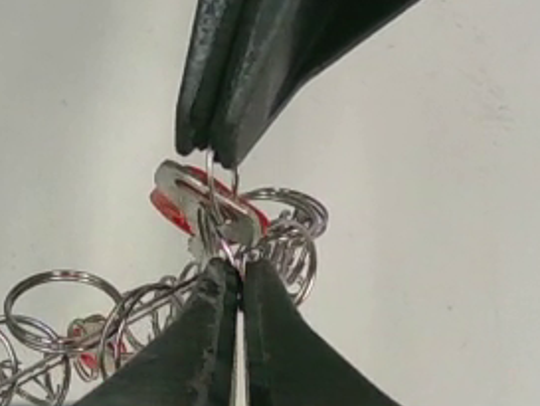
Okay, the spot at pixel x=386, y=311 versus the spot at pixel x=535, y=234: which one's closer to the camera?
The spot at pixel x=386, y=311.

Okay, the spot at pixel x=46, y=103 versus the spot at pixel x=473, y=22: which one's closer to the camera?
The spot at pixel x=46, y=103.

Okay, the spot at pixel x=436, y=179 versus the spot at pixel x=131, y=199: which one's closer to the camera?
The spot at pixel x=131, y=199.

From this vantage point, how far off is the spot at pixel x=163, y=272? Roughly is fine.
0.47 m.

